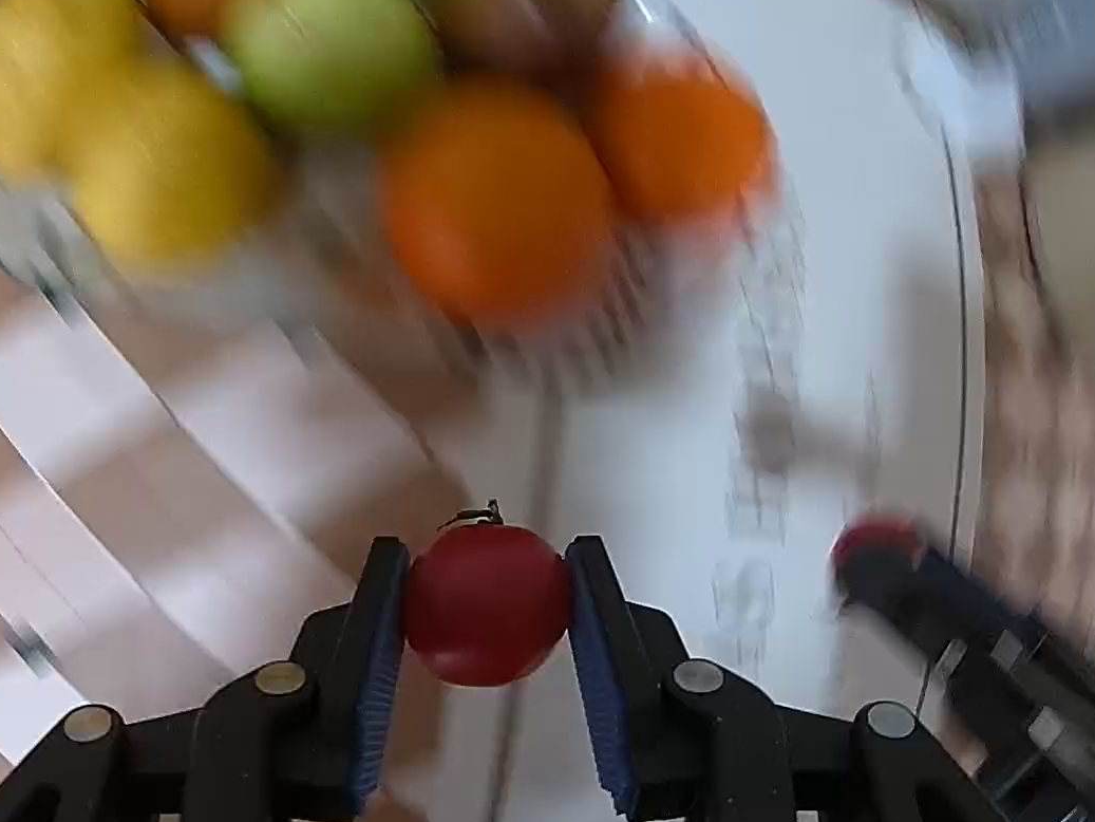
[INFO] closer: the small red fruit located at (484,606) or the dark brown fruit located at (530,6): the small red fruit
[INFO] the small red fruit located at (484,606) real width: 3.0 cm
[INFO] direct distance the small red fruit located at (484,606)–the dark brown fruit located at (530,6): 15.1 cm
